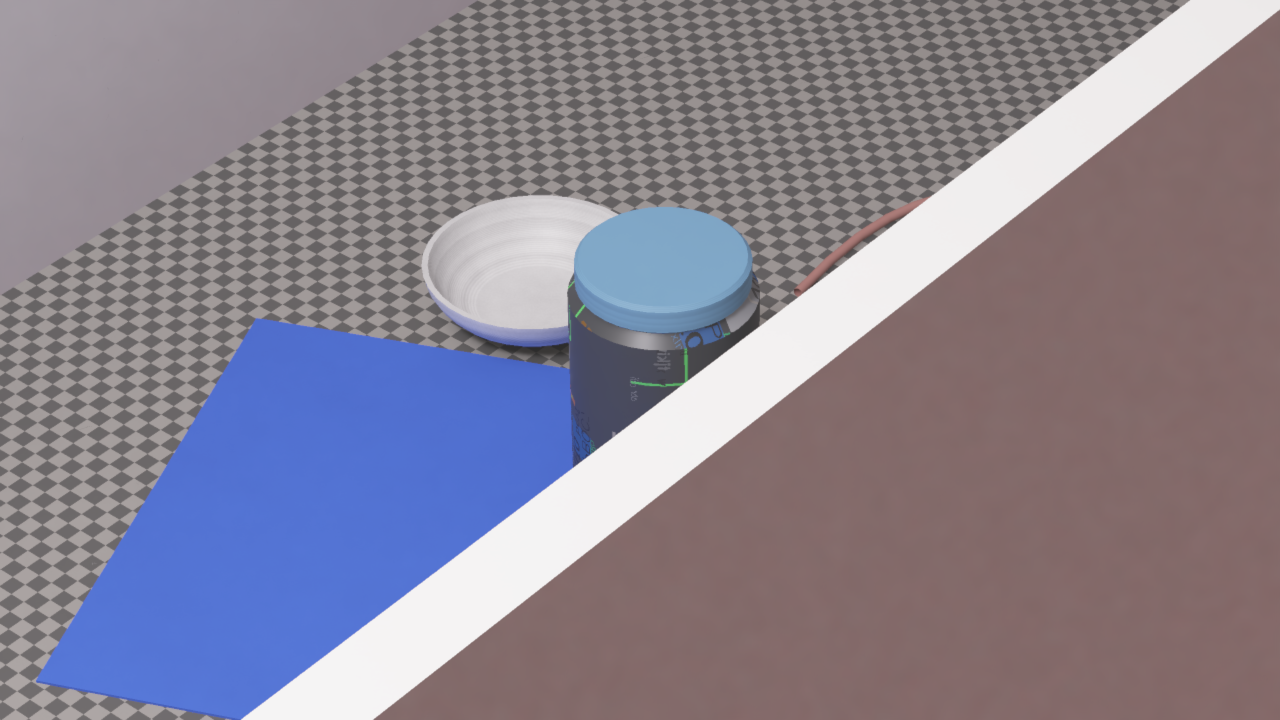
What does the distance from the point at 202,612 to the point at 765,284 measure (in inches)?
14.21

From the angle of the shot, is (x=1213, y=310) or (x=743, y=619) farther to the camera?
(x=1213, y=310)

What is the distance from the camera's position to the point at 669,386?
1543 millimetres

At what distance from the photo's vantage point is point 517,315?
174.1cm

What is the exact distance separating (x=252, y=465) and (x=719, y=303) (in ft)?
0.869

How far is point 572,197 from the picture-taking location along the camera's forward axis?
1.831m

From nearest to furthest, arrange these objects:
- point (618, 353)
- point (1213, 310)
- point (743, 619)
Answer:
point (743, 619) → point (1213, 310) → point (618, 353)

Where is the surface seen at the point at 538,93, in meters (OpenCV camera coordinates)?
(-0.056, -0.147, 1.911)

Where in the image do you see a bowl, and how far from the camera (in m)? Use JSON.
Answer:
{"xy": [510, 266], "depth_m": 1.772}

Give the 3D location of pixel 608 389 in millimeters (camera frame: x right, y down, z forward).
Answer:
(-14, 13, 1554)

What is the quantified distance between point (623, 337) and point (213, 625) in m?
0.229

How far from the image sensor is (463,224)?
1.766 metres

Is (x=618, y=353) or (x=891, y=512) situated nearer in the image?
(x=891, y=512)

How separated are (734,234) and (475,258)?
0.786ft

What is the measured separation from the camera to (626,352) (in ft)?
5.038

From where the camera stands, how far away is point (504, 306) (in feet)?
5.732

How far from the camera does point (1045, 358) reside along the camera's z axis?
85.6 centimetres

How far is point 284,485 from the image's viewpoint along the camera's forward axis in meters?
1.644
